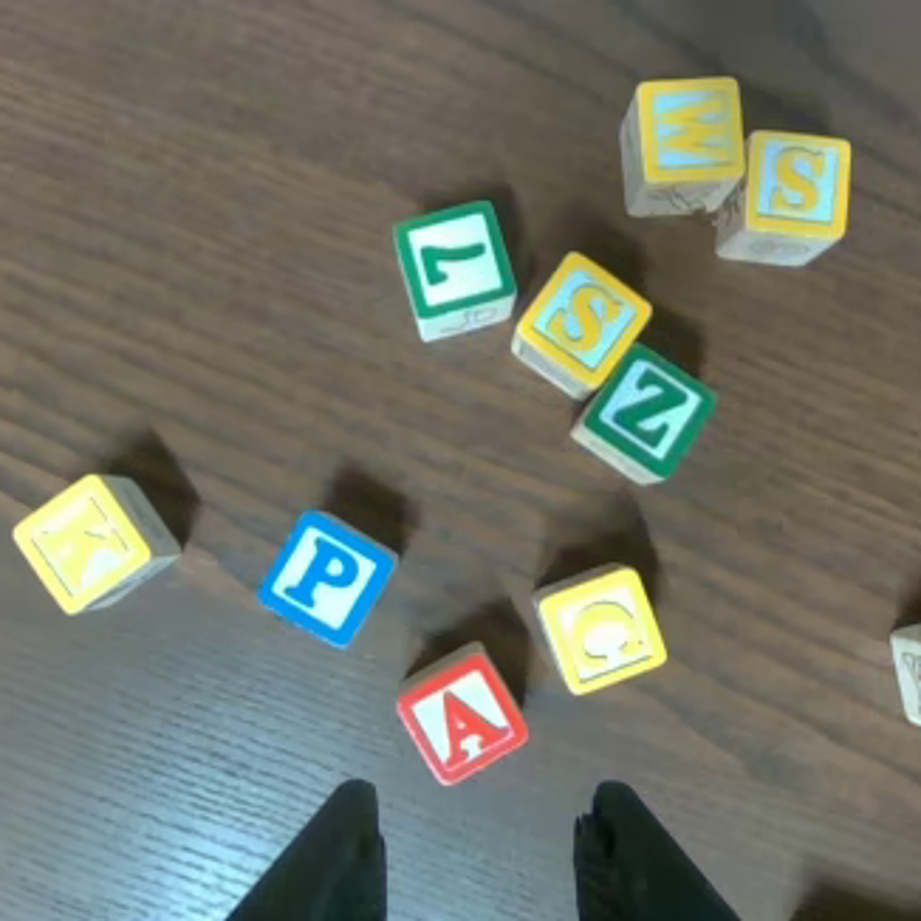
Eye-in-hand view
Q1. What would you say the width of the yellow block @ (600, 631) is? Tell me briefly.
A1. 0.031 meters

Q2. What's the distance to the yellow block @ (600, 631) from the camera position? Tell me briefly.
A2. Close to 0.265 meters.

